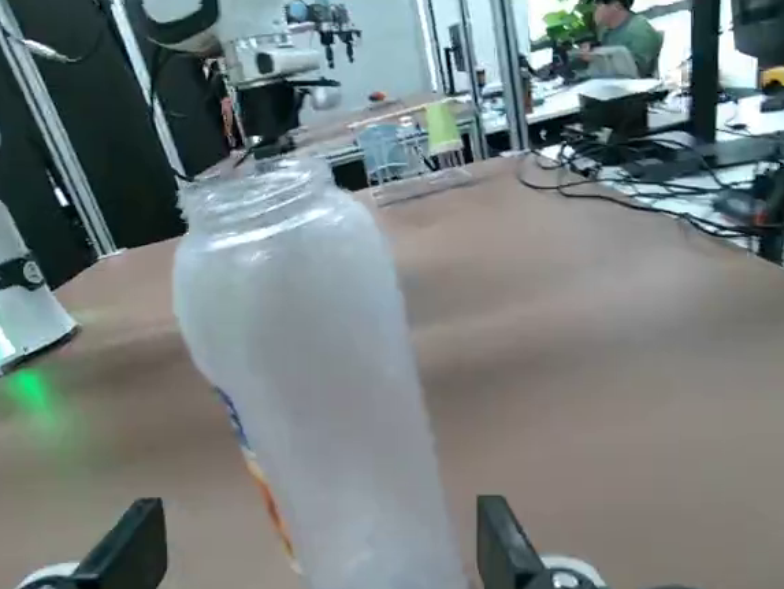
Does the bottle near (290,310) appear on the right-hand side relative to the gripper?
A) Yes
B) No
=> B) No
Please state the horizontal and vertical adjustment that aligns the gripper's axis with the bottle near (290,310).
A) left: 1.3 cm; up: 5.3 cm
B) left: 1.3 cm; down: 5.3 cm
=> A) left: 1.3 cm; up: 5.3 cm
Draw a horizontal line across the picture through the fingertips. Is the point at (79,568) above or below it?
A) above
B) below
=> B) below
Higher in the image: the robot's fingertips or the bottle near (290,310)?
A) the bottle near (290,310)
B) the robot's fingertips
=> A) the bottle near (290,310)
